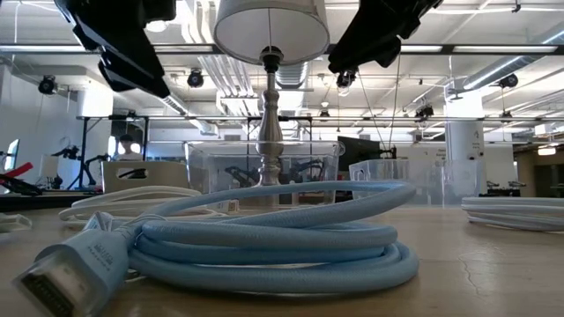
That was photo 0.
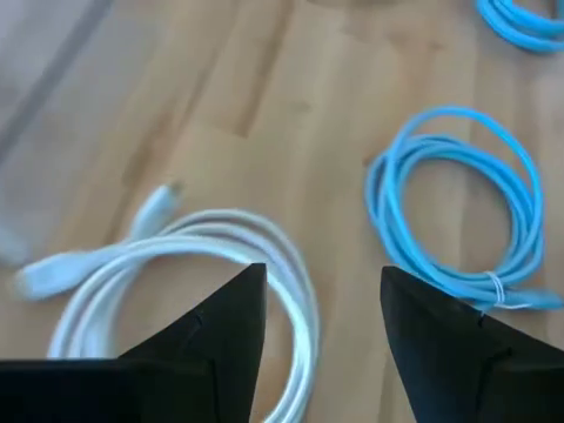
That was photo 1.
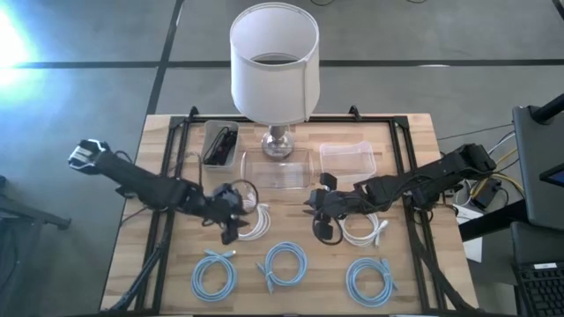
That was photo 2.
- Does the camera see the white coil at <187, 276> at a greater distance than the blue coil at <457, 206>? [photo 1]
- No
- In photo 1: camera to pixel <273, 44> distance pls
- 31.2 centimeters
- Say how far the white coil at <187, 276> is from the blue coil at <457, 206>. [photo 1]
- 21.4 centimeters
